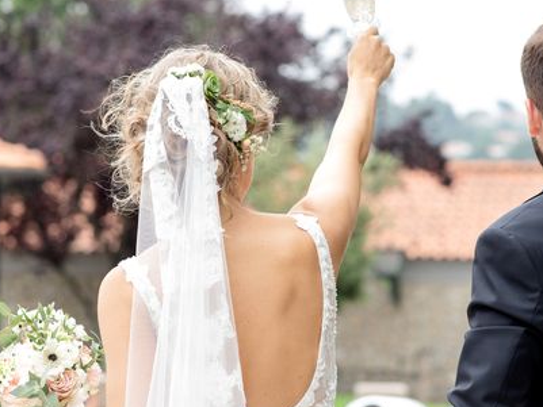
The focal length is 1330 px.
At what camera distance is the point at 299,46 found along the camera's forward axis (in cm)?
2522

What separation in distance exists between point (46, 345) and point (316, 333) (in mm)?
783

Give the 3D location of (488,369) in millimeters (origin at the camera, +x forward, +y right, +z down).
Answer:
(2652, 433, 333)

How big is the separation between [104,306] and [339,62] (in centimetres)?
2317

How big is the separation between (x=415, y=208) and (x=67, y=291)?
883cm

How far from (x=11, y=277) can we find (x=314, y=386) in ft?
87.4

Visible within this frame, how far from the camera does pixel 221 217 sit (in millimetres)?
3181

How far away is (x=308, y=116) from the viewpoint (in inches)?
1006

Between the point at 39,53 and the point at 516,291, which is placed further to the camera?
the point at 39,53

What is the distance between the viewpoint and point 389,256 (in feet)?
94.5

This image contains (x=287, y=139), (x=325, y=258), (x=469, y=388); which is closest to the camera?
(x=469, y=388)

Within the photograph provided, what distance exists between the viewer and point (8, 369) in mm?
3428

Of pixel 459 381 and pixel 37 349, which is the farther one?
pixel 37 349

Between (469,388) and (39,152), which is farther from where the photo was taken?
(39,152)

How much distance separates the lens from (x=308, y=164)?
2665cm

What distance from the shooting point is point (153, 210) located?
3176 mm

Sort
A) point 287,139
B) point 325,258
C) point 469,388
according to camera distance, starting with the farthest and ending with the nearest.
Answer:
point 287,139, point 325,258, point 469,388

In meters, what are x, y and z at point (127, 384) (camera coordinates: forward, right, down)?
(3.06, -0.33, 0.42)

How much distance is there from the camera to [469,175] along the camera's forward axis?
111 ft

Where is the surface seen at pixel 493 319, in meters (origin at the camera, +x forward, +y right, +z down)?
(2.70, 0.45, 0.24)

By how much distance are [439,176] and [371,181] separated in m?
1.33

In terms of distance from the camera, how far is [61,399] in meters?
3.30

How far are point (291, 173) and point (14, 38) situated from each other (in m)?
6.71
